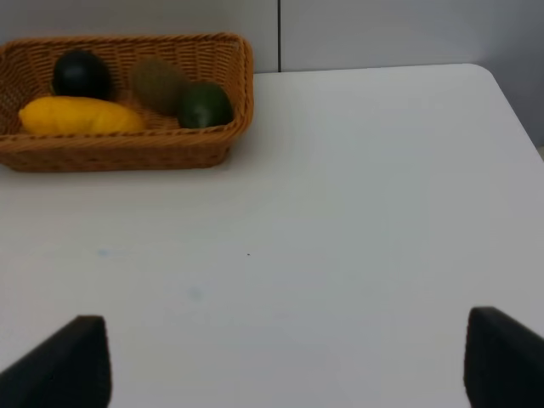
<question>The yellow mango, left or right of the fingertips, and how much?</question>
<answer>left 21.2 centimeters</answer>
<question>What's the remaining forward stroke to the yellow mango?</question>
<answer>approx. 38.5 centimeters</answer>
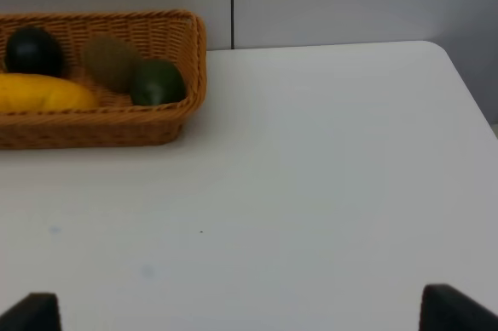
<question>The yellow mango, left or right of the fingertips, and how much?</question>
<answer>left 21.2 centimeters</answer>
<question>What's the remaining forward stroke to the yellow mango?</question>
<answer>approx. 38.5 centimeters</answer>
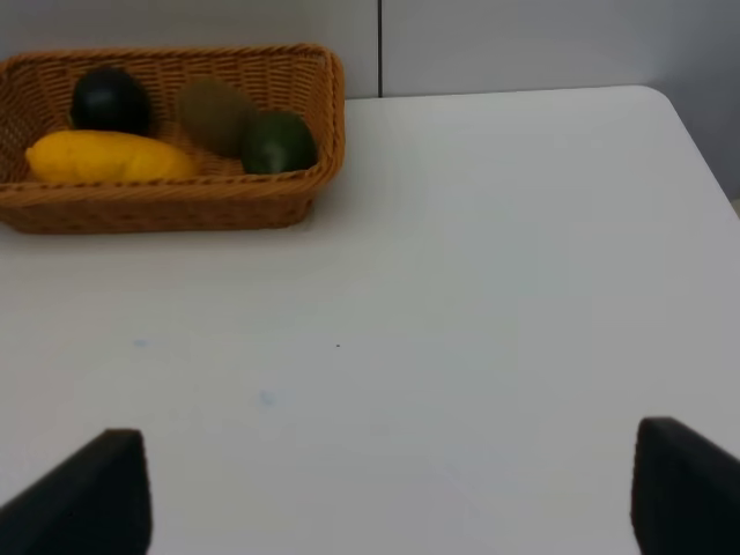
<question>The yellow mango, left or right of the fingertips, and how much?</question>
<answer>left 21.4 centimeters</answer>
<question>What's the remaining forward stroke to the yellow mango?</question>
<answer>approx. 38.6 centimeters</answer>
